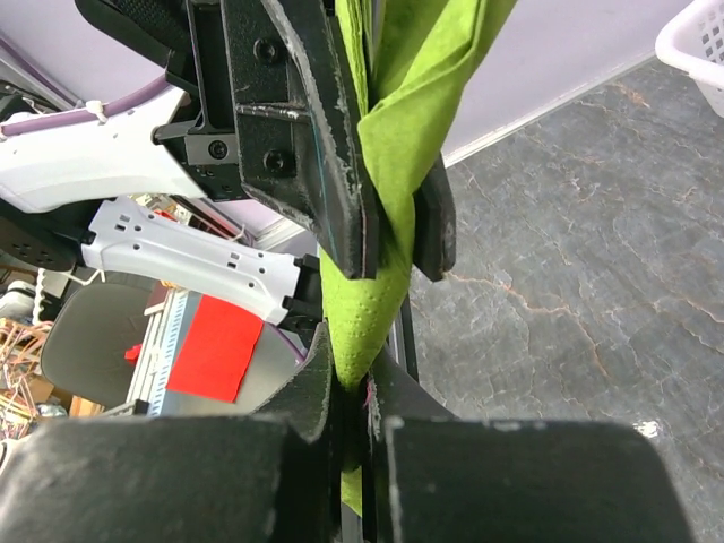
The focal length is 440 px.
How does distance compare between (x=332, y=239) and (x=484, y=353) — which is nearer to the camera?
(x=332, y=239)

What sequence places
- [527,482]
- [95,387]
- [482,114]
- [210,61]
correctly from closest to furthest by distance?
[527,482] < [210,61] < [482,114] < [95,387]

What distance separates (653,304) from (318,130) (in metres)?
0.42

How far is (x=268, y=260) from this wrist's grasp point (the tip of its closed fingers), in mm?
313

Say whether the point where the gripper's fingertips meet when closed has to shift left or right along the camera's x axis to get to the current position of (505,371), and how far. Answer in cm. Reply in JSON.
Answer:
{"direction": "right", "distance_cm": 14.7}

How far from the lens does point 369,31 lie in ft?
0.27

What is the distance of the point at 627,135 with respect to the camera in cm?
49.3

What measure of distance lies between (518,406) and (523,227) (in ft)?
0.68

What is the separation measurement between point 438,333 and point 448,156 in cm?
28.1

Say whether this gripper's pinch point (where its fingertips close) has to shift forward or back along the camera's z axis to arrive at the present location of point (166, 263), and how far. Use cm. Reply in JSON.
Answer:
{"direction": "forward", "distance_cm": 25.8}

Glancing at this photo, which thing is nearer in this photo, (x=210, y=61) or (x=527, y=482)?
(x=527, y=482)

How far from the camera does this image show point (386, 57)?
8.1cm

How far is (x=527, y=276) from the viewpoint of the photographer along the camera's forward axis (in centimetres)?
48.0

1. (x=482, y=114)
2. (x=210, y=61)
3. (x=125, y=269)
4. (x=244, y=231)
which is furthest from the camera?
(x=244, y=231)

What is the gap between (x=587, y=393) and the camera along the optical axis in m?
0.39

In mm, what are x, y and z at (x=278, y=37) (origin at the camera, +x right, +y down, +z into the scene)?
(-22, -63, 118)

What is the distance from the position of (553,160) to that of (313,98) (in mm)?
527

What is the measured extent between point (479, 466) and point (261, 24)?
12.2cm

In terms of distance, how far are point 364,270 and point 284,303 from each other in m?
0.37

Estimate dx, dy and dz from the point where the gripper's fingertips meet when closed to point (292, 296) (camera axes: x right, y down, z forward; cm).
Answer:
(-6.6, 0.4, 29.4)

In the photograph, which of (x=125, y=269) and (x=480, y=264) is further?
(x=480, y=264)

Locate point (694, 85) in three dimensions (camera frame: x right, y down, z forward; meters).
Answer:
(0.363, -0.204, 0.476)

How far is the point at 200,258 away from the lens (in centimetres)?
41.9

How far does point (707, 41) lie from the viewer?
16.02 inches

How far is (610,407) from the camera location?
14.68 inches

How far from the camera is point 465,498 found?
31mm

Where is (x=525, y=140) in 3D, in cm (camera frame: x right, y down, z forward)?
(21.7, -17.3, 57.8)
